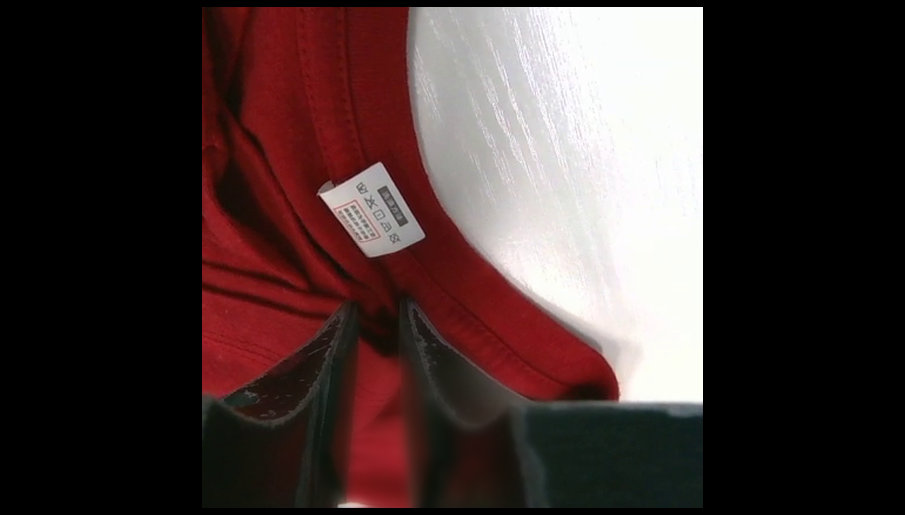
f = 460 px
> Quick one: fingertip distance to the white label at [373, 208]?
Around 1.6 in
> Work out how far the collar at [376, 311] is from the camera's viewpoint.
Around 5.7 in
